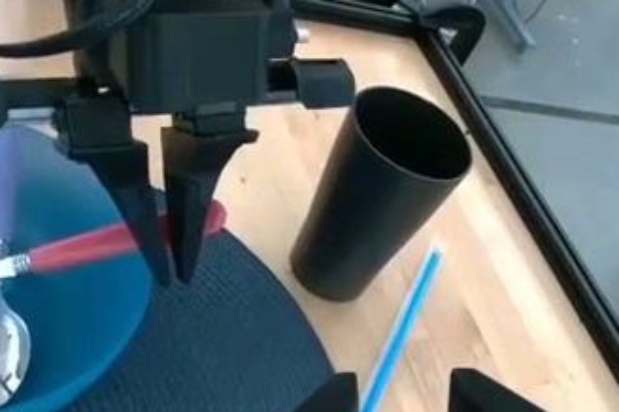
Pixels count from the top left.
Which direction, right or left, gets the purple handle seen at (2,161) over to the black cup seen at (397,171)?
Right
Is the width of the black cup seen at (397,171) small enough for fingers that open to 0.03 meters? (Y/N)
N
